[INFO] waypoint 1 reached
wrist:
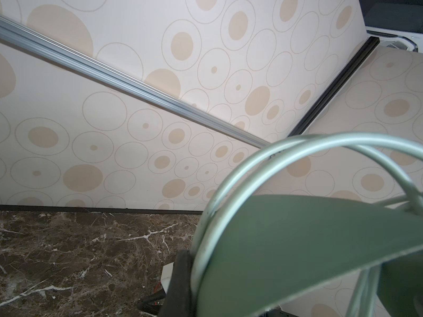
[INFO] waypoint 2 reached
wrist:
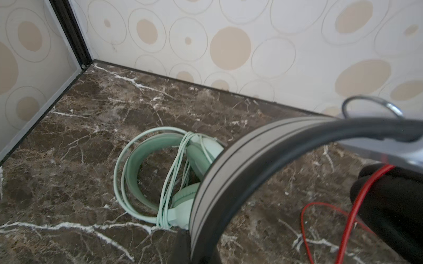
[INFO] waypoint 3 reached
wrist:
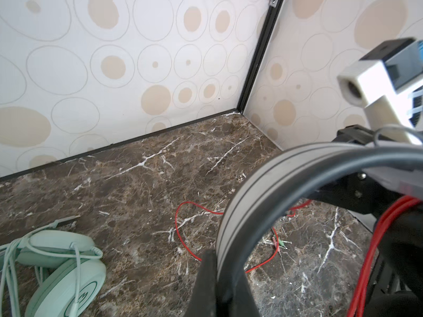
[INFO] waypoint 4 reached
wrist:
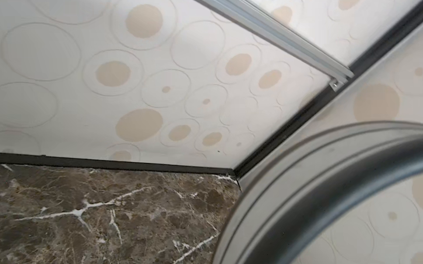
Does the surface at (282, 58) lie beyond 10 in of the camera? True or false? True.
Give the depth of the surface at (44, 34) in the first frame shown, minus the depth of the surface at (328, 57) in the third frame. -9.5 in.
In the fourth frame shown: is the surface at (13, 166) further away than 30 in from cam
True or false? False.
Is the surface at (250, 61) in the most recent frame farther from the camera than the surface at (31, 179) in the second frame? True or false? True.
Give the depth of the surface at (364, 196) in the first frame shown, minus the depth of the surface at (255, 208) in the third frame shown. 24.4 in.
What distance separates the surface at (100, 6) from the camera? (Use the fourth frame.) 16.5 in.
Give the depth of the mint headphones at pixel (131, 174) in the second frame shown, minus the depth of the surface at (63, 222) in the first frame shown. -6.9 in.
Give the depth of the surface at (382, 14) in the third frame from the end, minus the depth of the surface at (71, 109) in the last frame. -6.3 in.
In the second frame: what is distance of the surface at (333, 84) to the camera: 20.0 in.
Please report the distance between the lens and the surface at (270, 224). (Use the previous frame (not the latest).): 2.4 in.
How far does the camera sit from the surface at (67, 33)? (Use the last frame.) 17.1 in.
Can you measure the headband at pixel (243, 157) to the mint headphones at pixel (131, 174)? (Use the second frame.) 11.2 in.
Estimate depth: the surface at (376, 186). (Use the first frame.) 26.2 in.
